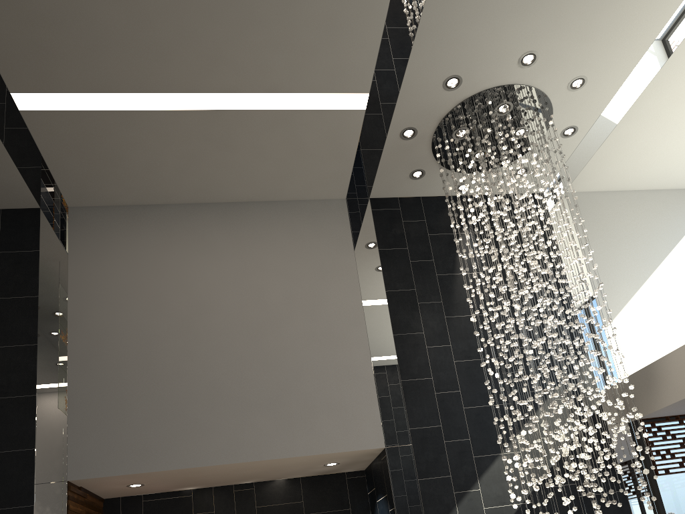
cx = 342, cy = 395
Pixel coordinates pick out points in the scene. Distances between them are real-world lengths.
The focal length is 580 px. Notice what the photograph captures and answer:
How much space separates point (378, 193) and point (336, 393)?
2.62 metres

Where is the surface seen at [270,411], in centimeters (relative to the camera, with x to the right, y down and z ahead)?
(-76, 17, 613)

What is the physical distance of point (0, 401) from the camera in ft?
19.0

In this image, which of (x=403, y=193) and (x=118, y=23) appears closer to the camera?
(x=118, y=23)

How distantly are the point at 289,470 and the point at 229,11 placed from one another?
177 inches

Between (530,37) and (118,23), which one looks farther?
(530,37)

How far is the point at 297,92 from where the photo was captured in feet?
17.8

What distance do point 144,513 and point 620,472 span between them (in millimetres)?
5174

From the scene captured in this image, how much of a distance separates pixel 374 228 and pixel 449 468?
3.02 metres

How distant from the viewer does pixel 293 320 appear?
649cm

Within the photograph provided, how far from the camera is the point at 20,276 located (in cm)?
622

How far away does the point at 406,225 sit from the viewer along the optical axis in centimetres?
709

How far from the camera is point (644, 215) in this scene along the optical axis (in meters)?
7.64

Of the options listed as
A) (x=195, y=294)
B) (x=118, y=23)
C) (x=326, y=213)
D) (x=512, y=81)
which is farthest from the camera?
(x=326, y=213)

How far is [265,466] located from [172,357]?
60.8 inches

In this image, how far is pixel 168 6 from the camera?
4.48 meters

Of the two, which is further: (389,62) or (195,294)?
(195,294)

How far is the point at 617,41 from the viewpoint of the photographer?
536cm

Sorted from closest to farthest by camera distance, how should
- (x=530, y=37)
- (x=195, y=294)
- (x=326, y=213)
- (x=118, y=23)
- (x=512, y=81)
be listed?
(x=118, y=23) → (x=530, y=37) → (x=512, y=81) → (x=195, y=294) → (x=326, y=213)

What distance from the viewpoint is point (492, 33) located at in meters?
5.11

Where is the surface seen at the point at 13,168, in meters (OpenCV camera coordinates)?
(-3.35, -2.31, 5.87)

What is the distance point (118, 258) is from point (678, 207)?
7217mm

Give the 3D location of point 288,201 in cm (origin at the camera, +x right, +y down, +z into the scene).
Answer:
(-65, -235, 697)
